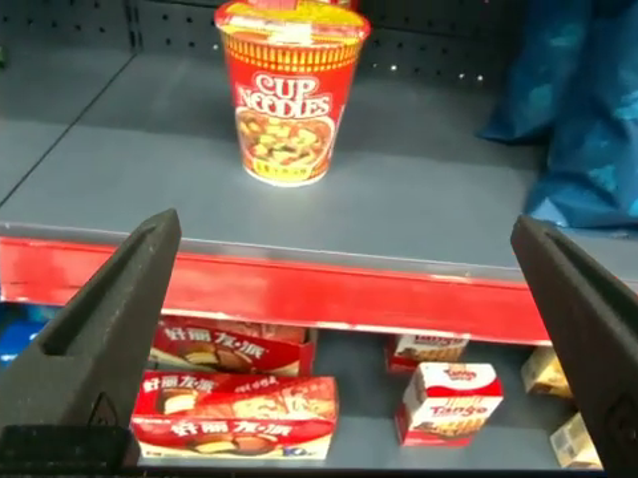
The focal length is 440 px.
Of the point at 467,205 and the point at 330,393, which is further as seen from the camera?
the point at 330,393

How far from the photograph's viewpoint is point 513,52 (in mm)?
467

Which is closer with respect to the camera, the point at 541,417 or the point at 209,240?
the point at 209,240

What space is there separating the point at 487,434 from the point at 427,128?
46.6 centimetres

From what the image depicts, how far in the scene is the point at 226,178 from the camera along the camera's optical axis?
1.027 ft

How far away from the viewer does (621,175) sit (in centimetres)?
26.6

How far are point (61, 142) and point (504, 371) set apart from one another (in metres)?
0.670

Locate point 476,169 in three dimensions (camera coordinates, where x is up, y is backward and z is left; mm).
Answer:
(57, -351, -128)

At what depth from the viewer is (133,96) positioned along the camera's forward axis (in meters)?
0.393

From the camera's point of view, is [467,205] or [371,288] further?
[467,205]

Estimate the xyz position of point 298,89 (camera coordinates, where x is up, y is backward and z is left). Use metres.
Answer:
(0.088, -0.253, 0.012)

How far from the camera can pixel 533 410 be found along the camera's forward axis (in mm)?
649

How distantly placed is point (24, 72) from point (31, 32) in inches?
3.70

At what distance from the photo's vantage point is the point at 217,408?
20.11 inches

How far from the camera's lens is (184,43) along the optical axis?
1.525 feet

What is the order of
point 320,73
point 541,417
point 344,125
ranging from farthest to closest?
point 541,417 > point 344,125 > point 320,73

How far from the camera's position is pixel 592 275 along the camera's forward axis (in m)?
0.095

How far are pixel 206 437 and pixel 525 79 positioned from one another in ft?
1.676

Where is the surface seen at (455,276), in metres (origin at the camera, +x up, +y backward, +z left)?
(-0.023, -0.266, -0.084)

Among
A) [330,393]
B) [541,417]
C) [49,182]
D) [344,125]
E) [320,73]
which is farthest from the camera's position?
[541,417]

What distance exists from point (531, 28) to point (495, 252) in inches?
8.35

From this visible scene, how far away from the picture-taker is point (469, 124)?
0.412 m

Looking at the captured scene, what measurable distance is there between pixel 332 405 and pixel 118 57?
45.9 centimetres
